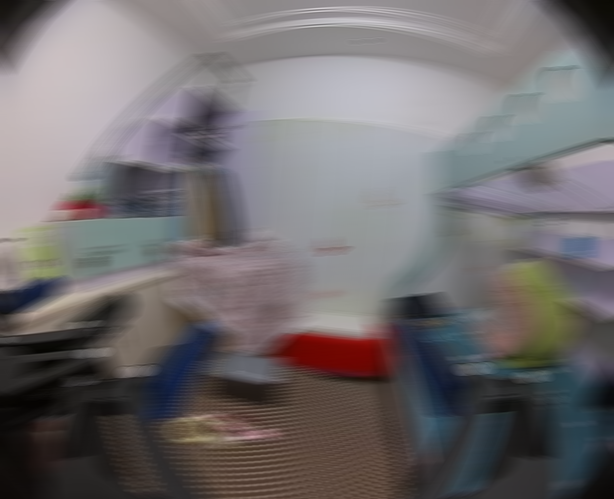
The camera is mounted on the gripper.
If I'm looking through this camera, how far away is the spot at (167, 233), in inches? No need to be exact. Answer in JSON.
{"result_in": 47}

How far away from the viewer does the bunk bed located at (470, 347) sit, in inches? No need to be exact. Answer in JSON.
{"result_in": 43}

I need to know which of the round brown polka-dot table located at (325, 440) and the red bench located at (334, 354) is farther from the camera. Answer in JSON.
{"result": "red bench"}

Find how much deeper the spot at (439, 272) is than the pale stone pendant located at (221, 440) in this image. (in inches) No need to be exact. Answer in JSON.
{"result_in": 50}

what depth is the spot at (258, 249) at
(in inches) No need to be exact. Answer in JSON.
{"result_in": 64}

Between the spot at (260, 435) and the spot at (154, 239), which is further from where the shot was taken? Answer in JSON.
{"result": "spot at (154, 239)"}

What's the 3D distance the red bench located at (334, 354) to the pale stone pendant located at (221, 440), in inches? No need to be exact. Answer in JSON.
{"result_in": 49}

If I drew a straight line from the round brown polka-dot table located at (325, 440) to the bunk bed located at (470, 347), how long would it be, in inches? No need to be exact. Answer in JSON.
{"result_in": 49}

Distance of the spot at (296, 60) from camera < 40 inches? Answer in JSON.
{"result": false}

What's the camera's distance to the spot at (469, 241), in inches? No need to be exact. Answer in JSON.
{"result_in": 59}

